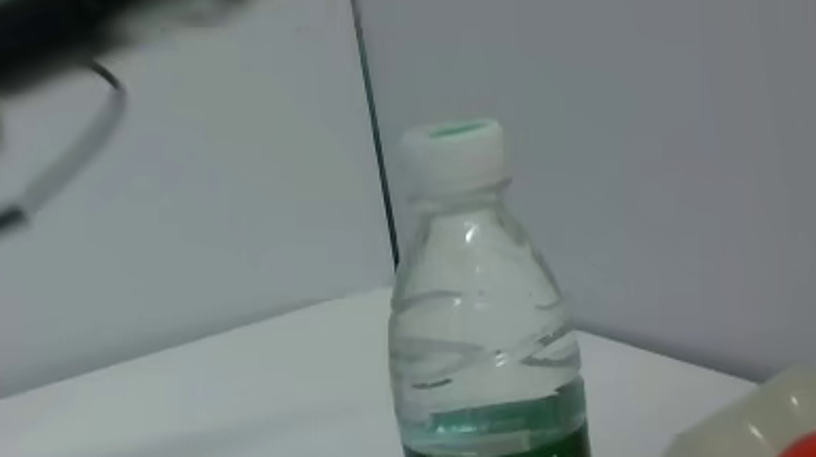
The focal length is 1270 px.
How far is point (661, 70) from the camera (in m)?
0.632
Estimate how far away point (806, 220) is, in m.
0.574
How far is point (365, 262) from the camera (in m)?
0.906
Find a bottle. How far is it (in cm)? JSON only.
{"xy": [486, 356], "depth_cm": 37.7}
